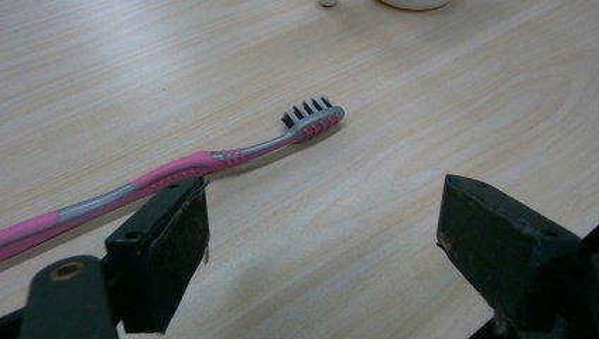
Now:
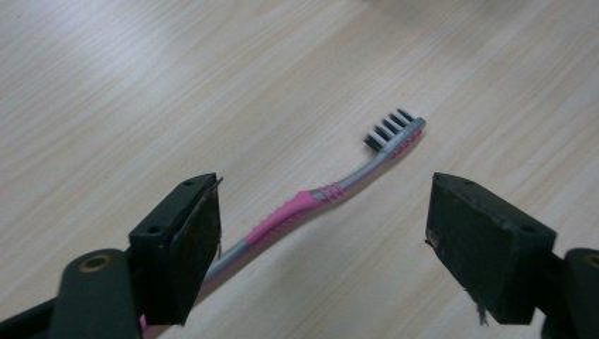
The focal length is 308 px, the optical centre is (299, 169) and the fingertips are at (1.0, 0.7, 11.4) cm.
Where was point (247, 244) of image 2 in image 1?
[132, 187]
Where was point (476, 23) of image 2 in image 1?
[419, 45]
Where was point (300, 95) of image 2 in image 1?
[239, 74]
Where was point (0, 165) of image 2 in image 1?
out of view
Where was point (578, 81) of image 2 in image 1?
[498, 106]
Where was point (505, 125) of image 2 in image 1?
[422, 131]
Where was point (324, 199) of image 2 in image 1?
[223, 161]
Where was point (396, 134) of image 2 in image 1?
[310, 115]
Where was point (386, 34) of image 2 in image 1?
[335, 39]
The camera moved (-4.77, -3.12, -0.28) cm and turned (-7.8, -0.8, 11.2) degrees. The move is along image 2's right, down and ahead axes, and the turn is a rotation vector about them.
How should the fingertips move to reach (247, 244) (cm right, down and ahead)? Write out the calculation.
Same point in image 1: (132, 187)
Lens distortion: small
Corrected for the turn = (132, 187) rotated by (7.8, 0.8, -11.2) degrees = (141, 177)
Parallax in x = 141 - 247 = -106 px
Pixels from centre = 141 - 299 = -158 px
Depth = (focal length · move right - pixels from centre · move ahead) / parallax = (308 · (-4.77) - (-158) · (-0.28)) / (-106) = (-1469.16 - 44.24) / (-106) = -1513.4 / (-106) = 14.3 cm
Right of the camera = (x - centre x) · depth / focal length = (247 - 299) · 14.3 / 308 = -2.4 cm
Down from the camera = (y - centre y) · depth / focal length = (244 - 169) · 14.3 / 308 = 3.5 cm
From the fingertips = (right, down, depth) - fingertips = (-2.4, 3.5, 14.3) - (1.0, 0.7, 11.4) = (-3.4, 2.8, 2.9) cm
Is that point where the fingertips would close? no
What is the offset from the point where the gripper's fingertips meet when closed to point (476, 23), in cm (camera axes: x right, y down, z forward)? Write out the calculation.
Same point in image 1: (419, 45)
Lens distortion: small
Corrected for the turn = (419, 45) rotated by (7.8, 0.8, -11.2) degrees = (400, -31)
Parallax in x = 400 - 476 = -76 px
Pixels from centre = 400 - 299 = 101 px
Depth = (focal length · move right - pixels from centre · move ahead) / parallax = (308 · (-4.77) - 101 · (-0.28)) / (-76) = (-1469.16 - (-28.28)) / (-76) = -1440.88 / (-76) = 19.0 cm
Right of the camera ≈ 11.1 cm
Down from the camera ≈ -9.1 cm
From the fingertips = (right, down, depth) - fingertips = (11.1, -9.1, 19.0) - (1.0, 0.7, 11.4) = (10.1, -9.8, 7.6) cm
Is that point where the fingertips would close? no
